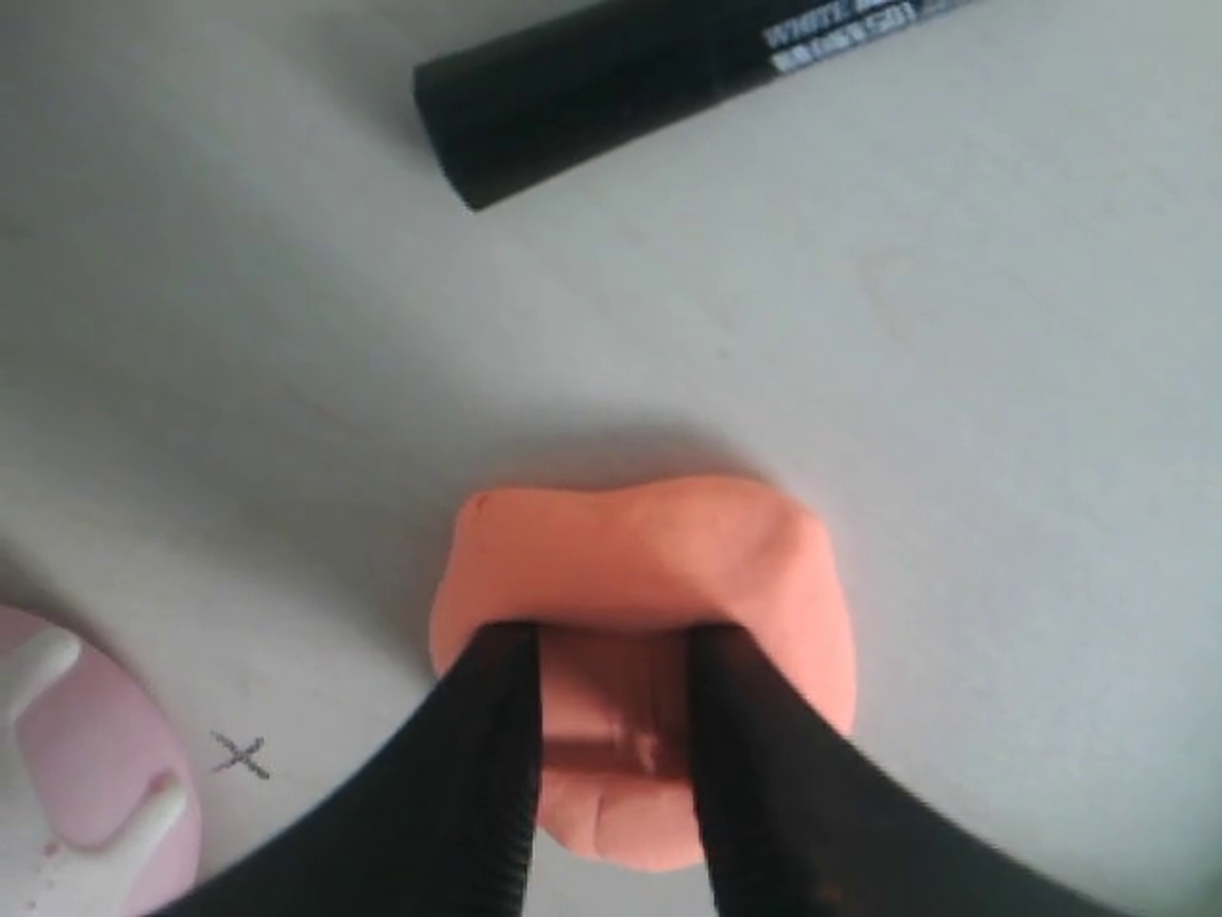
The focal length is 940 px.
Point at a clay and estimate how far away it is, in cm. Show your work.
Position in the image: (617, 568)
Edge pixels: (632, 487), (656, 870)
Size in the image = sqrt((656 - 632)**2 + (870 - 487)**2) = 384 px
True size ~ 4.8 cm
Distance = focal length * true size / size in the image = 940 * 4.8 / 384 = 11.8 cm
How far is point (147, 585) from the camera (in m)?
0.132
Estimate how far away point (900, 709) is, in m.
0.133
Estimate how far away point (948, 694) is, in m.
0.132
